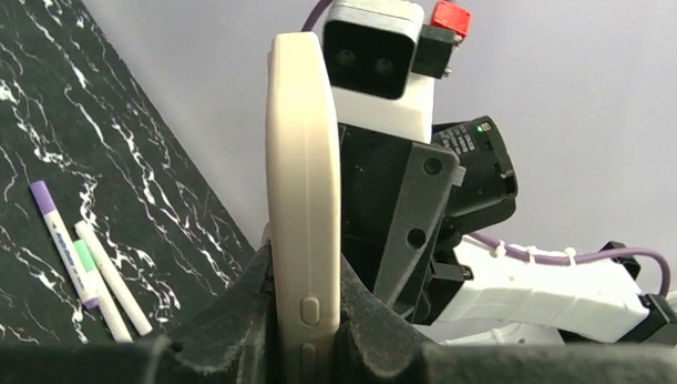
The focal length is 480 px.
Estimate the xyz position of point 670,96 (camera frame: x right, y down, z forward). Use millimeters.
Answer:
(429, -124, 642)

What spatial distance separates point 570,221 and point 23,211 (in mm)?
685

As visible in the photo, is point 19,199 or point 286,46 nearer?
point 286,46

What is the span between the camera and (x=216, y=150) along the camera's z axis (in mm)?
722

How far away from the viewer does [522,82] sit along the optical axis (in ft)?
2.15

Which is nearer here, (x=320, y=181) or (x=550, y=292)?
(x=320, y=181)

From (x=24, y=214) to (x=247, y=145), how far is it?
365 millimetres

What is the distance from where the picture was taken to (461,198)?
0.30 metres

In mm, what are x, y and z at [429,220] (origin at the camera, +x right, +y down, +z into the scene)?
(39, 12, 208)

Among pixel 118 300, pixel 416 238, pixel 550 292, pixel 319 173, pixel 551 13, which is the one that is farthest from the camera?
pixel 551 13

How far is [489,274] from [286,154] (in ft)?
1.05

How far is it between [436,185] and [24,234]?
13.82 inches

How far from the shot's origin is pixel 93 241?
0.43 metres

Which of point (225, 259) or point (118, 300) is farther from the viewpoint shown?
point (225, 259)

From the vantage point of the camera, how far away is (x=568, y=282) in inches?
15.61

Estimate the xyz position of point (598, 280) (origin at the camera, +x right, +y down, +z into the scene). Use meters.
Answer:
(0.218, 0.074, 0.412)

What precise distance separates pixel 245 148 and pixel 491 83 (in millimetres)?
361

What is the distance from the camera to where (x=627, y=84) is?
0.64 meters

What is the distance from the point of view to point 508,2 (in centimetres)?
62.4

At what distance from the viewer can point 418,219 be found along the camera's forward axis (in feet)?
0.68

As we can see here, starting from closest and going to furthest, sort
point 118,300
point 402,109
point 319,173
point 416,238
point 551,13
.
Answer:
1. point 319,173
2. point 416,238
3. point 402,109
4. point 118,300
5. point 551,13

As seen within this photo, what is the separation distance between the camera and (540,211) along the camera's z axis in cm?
71.0

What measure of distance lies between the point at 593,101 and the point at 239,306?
0.68 meters
